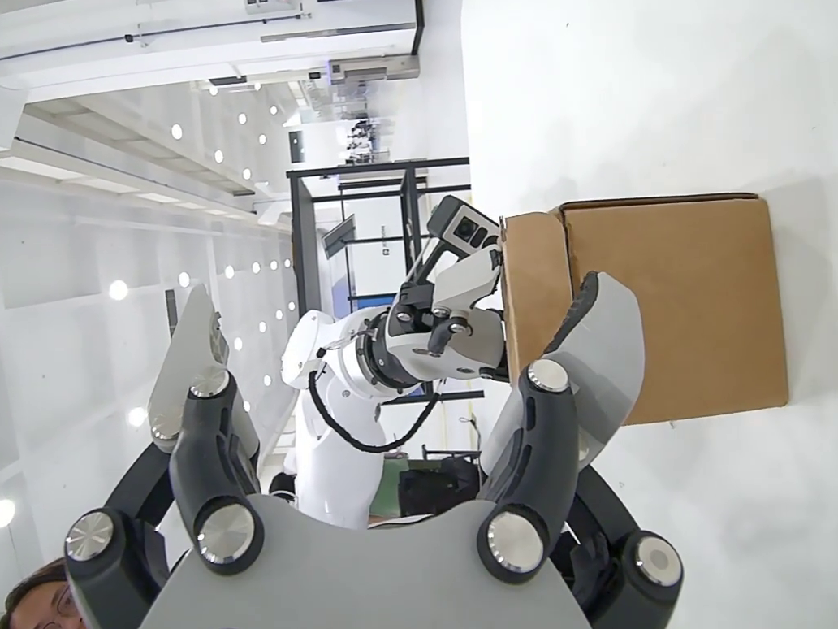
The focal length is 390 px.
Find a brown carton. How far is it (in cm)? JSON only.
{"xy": [698, 263], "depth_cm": 14.1}
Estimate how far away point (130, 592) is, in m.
0.06
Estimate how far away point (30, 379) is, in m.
3.56
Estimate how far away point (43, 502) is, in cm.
345.5
